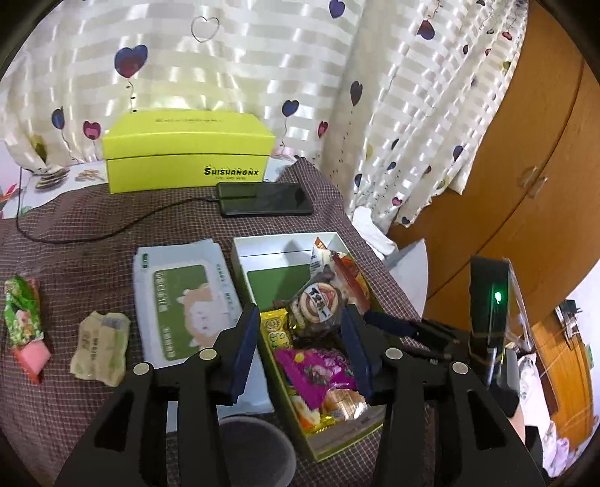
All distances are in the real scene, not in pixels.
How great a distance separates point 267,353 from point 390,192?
0.810 metres

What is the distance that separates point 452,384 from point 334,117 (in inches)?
23.73

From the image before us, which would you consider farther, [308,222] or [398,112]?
[398,112]

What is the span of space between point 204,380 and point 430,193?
90.1 cm

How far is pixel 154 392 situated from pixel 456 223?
985 millimetres

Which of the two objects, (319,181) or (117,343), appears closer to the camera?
(117,343)

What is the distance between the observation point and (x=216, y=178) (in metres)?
0.351

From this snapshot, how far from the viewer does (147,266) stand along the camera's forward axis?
172 mm

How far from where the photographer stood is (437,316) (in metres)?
0.877

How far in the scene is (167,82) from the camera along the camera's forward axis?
280 mm

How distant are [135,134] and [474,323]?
420 millimetres

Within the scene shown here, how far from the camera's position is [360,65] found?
381 mm

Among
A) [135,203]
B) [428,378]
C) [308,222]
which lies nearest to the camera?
[428,378]

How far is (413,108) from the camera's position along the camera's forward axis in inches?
19.11

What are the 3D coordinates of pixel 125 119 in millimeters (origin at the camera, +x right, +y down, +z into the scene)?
(-297, -227, 262)

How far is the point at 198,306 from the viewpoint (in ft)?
0.529

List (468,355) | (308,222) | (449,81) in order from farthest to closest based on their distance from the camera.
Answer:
(449,81), (308,222), (468,355)

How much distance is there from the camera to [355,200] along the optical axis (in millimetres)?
603

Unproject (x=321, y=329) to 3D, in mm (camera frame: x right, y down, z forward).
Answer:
(23, 74, 209)

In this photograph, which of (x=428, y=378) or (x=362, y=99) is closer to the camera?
(x=428, y=378)

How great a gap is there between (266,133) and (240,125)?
0.165 feet

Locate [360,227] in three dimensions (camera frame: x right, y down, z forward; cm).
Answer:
(23.4, -8.8, 84.4)

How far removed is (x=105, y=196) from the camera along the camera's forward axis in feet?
0.847
